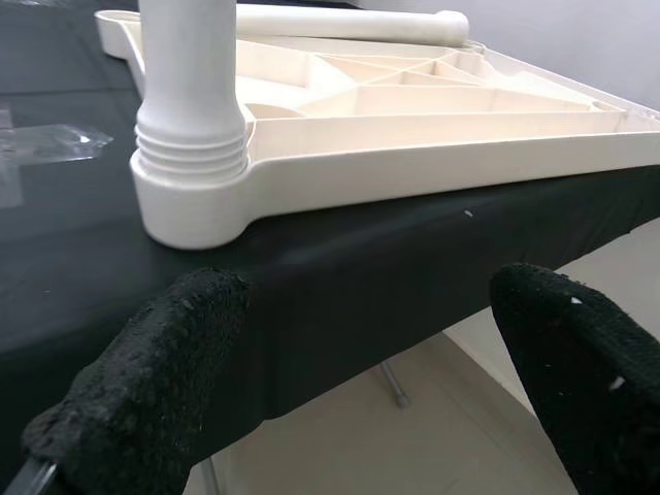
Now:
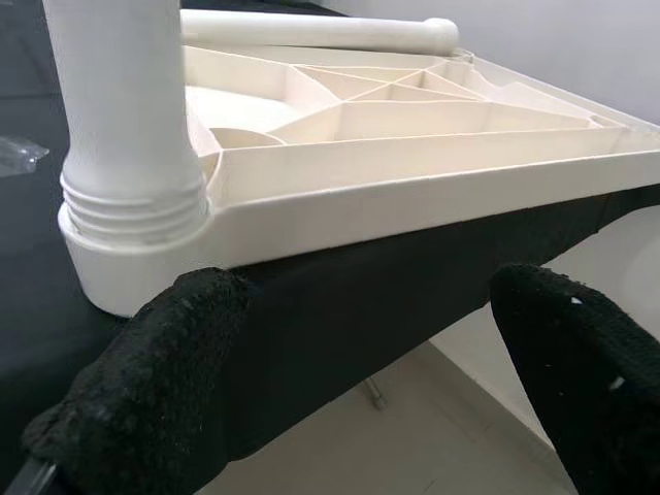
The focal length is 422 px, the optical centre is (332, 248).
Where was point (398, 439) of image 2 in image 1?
[419, 438]
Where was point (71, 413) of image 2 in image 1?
on the gripper
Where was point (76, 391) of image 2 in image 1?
on the gripper
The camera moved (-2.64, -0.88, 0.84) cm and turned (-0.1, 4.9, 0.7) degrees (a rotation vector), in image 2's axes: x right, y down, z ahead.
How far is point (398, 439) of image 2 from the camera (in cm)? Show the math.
In image 1: (419, 438)
Lens distortion: small
With the camera's turn undone = (419, 438) rotated by (0.1, -4.9, -0.7) degrees = (384, 434)
Shift in x = 384 - 398 = -14 px
Pixels from centre = 384 - 332 = 52 px
Depth = (focal length * move right - pixels from centre * move ahead) / shift = (422 * (-2.64) - 52 * 0.84) / (-14) = (-1114.08 - 43.68) / (-14) = -1157.76 / (-14) = 82.7 cm
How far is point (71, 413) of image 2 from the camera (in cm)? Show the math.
In image 1: it moves with the camera, so can't triangulate
Depth by eye: about 5.3 cm
